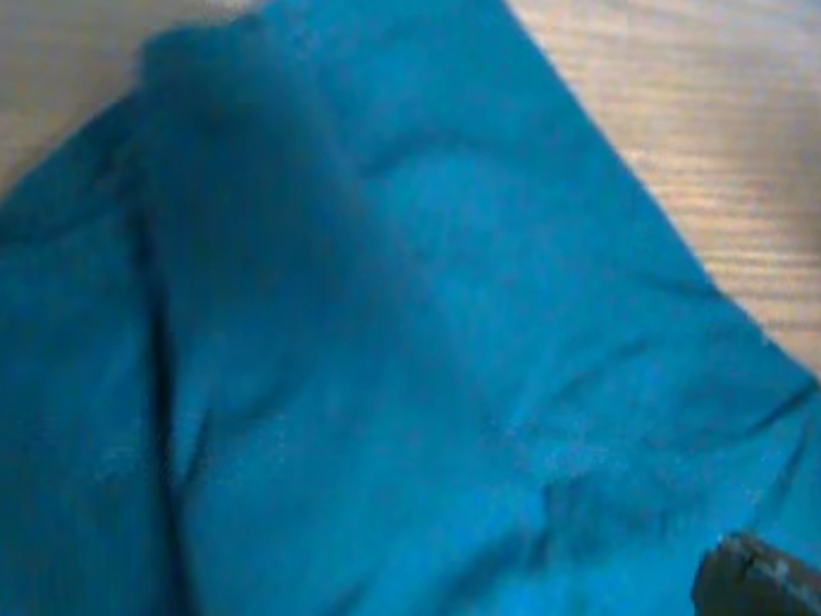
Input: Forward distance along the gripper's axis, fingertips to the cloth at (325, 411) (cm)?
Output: About 11.5 centimetres.
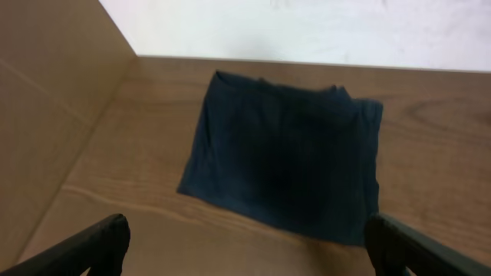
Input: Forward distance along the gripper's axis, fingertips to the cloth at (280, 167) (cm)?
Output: About 25.4 centimetres.
